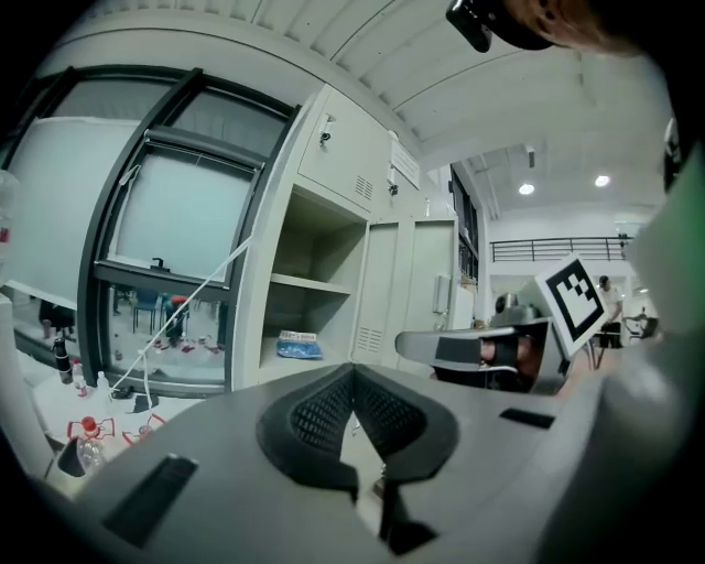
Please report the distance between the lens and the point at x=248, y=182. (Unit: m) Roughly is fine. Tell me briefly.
In this image, the depth of the point at x=248, y=182 is roughly 0.89 meters.
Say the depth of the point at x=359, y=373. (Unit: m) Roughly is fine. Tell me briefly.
From the viewpoint of this photo, the point at x=359, y=373 is 0.10 meters away.
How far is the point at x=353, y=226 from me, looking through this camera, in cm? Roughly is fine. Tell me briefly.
Relative to the camera, the point at x=353, y=226 sits at a depth of 58 centimeters.
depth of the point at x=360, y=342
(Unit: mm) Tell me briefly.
The point at x=360, y=342 appears at a camera distance of 464 millimeters.
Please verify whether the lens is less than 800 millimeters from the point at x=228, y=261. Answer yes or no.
yes
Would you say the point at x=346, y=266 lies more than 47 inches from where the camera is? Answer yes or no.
no
